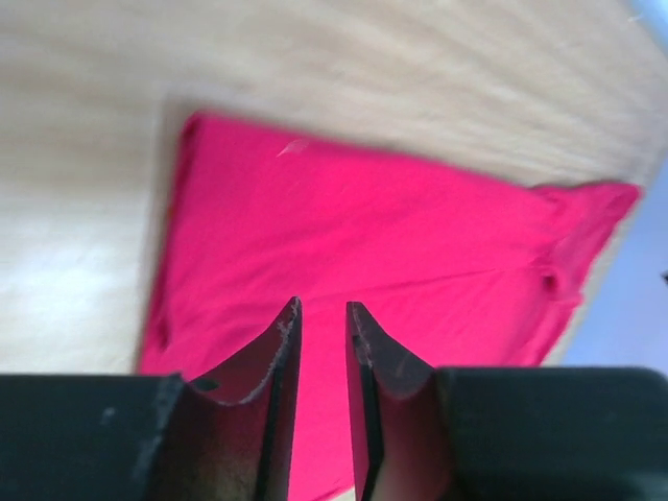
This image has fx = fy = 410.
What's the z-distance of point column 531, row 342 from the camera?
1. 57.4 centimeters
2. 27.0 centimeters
1. 57.4 centimeters
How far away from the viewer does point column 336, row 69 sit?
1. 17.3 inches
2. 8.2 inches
2. 8.2 inches
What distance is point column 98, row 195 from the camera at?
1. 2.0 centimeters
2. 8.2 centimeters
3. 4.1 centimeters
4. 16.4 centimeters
4. 16.4 centimeters
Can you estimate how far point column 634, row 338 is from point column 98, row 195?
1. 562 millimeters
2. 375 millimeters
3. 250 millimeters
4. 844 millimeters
4. 844 millimeters
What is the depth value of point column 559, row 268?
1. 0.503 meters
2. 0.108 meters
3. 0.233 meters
1. 0.503 meters
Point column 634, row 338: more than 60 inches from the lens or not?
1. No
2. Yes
1. No
